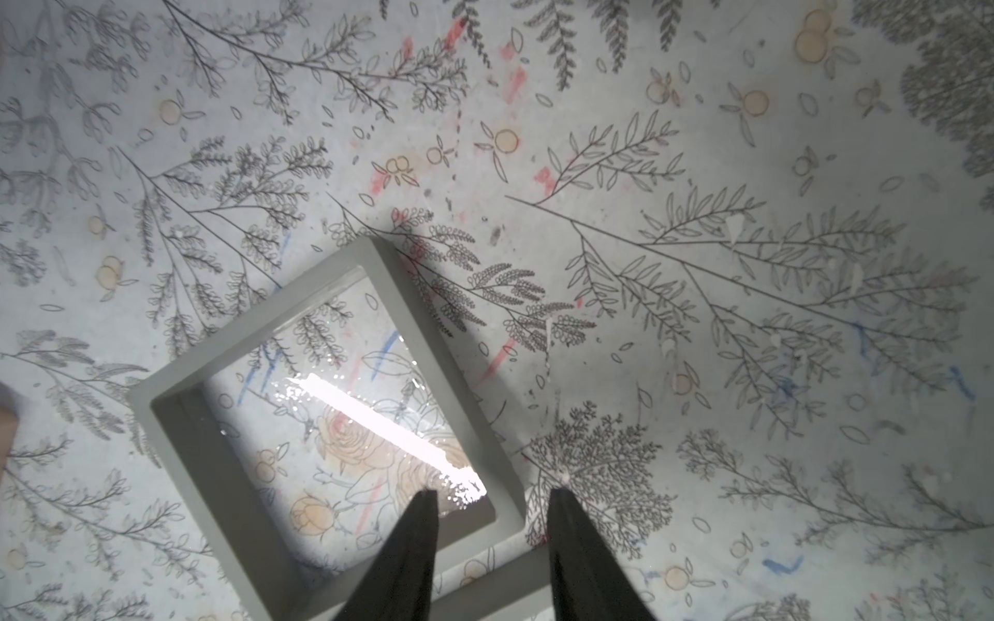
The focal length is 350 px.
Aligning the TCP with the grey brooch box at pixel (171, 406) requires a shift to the left.
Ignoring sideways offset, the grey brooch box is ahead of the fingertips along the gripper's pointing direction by 0.040 m.
